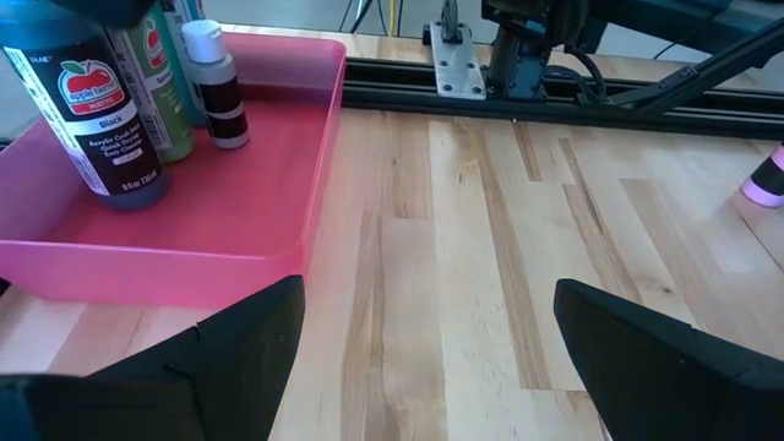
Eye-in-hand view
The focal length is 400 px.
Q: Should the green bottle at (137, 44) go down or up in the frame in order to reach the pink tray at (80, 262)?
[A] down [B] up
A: A
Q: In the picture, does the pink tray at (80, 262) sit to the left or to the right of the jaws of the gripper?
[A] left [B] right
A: A
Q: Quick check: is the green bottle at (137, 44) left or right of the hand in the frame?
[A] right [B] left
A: B
